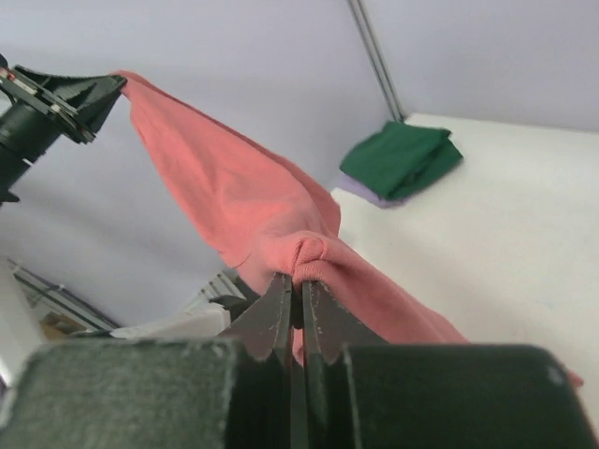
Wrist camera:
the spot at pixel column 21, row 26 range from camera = 64 centimeters
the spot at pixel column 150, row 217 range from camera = 88 centimeters
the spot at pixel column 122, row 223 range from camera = 85 centimeters
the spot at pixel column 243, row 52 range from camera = 84 centimeters
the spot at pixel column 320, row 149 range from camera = 106 centimeters
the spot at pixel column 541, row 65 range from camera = 72 centimeters
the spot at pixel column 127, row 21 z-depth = 71 centimeters
